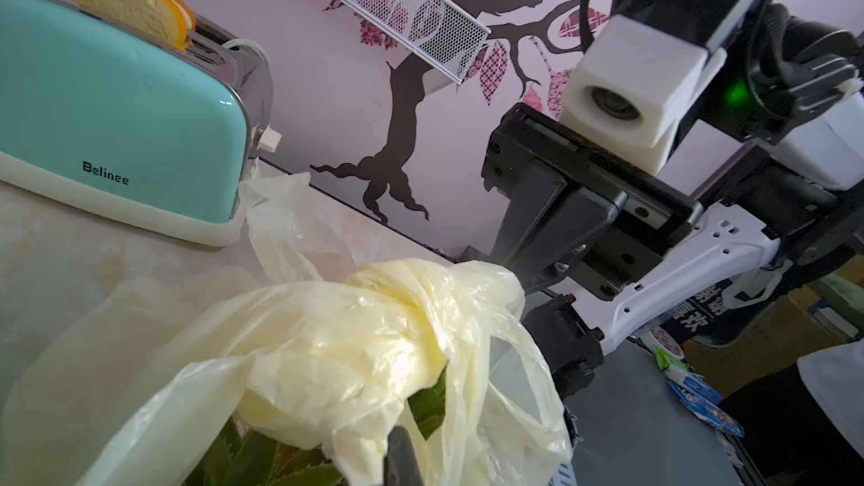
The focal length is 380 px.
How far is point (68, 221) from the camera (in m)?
0.405
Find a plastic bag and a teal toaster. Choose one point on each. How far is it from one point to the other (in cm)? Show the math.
Plastic bag: pixel (307, 352), depth ≈ 9.4 cm
Teal toaster: pixel (123, 124), depth ≈ 37.0 cm
Offset in the image plane ≈ 26.7 cm
Depth offset = 37.0 - 9.4 = 27.6 cm
Distance = sqrt(offset in the image plane^2 + depth offset^2) = sqrt(26.7^2 + 27.6^2) = 38.4 cm
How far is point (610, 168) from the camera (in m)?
0.181
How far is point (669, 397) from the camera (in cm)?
69.8
